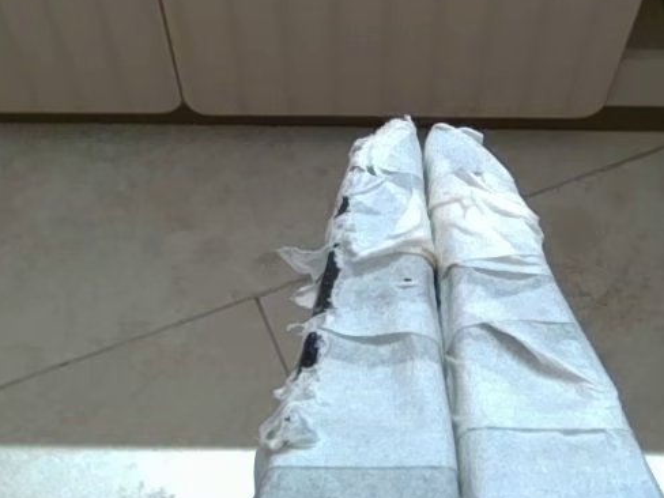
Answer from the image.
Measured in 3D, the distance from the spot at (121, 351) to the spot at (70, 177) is 9 in.
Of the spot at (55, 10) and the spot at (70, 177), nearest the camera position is the spot at (55, 10).
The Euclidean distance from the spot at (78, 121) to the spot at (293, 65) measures 11 in.
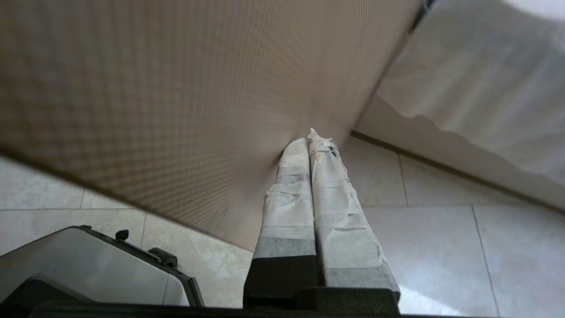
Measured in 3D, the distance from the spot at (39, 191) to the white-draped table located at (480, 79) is 45 in.
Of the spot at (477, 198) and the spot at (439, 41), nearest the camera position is the spot at (439, 41).
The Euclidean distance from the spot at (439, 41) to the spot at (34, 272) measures 32 in.
